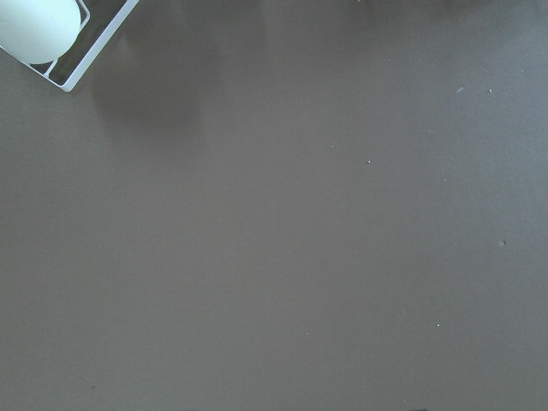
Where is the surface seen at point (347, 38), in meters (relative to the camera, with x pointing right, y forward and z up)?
(0.079, 0.431, 0.183)

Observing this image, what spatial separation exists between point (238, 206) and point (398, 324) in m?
0.20

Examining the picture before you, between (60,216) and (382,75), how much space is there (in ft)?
1.21

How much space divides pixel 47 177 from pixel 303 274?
28.6 centimetres

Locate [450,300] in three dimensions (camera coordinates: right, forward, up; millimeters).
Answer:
(177, 401, -94)

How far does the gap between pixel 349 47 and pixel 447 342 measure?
323mm

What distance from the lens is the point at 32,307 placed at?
15.90 inches

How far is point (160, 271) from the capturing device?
40.7 centimetres

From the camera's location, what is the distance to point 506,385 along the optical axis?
0.39 m

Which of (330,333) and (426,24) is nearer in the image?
(330,333)

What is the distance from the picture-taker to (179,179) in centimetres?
41.6

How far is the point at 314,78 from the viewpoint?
0.43 metres

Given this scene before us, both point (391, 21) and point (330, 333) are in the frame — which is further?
point (391, 21)

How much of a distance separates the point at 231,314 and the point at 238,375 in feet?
0.20

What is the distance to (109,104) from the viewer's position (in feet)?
1.40

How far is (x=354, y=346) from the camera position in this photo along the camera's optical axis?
1.301ft

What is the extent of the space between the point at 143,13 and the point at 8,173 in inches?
8.86

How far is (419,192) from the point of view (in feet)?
1.35

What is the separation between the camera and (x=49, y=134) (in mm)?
423

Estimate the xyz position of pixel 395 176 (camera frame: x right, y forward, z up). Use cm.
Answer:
(12.6, 41.4, 3.2)

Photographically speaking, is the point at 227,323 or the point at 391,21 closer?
the point at 227,323
